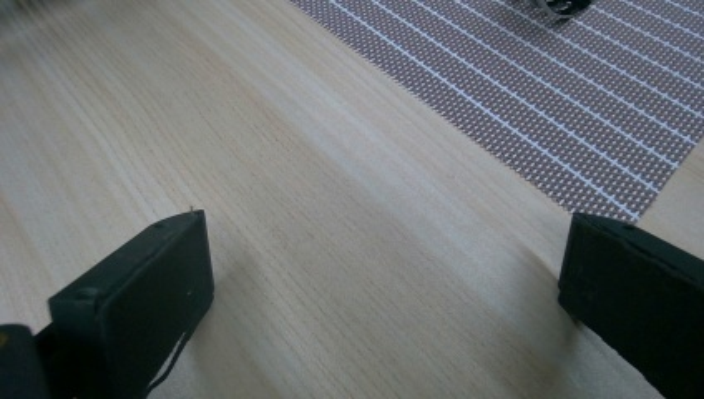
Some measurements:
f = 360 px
**Say how far pixel [186, 147] is from the placemat at [538, 107]. Answer in cm. Tell me briefly.**
14.7 cm or so.

**From this vantage point, how far off is pixel [150, 30], in cm? Tell me briefly.**
17.5 cm from the camera.

**Between pixel [666, 128] and pixel [269, 213], how far is it, in cm? Tell me briefly.**
About 16.4 cm.

